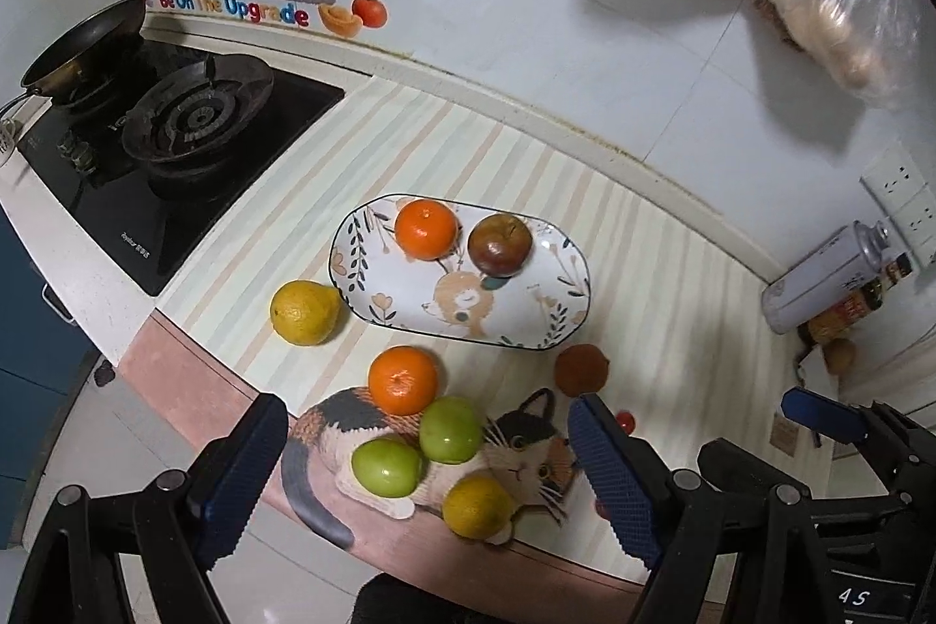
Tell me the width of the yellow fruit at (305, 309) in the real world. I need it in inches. Around 2.5 in across.
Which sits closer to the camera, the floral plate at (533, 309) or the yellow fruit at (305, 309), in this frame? The yellow fruit is closer to the camera.
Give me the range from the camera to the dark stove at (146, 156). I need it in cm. 42.9 cm or so.
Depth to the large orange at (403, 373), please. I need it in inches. Close to 13.2 in.
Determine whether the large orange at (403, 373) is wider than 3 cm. Yes.
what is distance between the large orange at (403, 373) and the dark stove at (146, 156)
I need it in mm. It comes to 452 mm.
